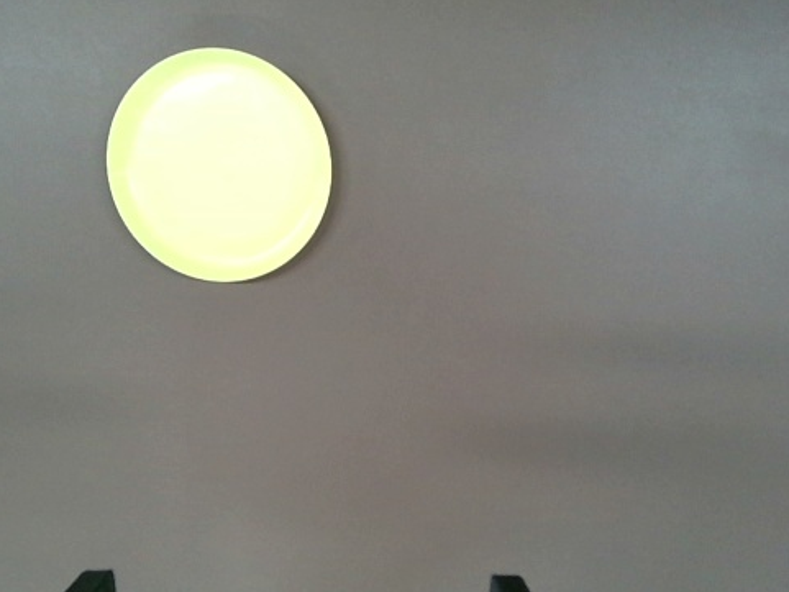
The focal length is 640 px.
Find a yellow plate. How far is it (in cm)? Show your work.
Pixel: (218, 145)
Endpoints: (218, 50), (218, 281)
Size in the image = 281 - 50 = 231 px
Real size ≈ 18.5 cm
Distance = focal length * real size / size in the image = 640 * 18.5 / 231 = 51.3 cm
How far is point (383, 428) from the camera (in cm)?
59.6
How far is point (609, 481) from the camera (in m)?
0.61
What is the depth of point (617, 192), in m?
0.54
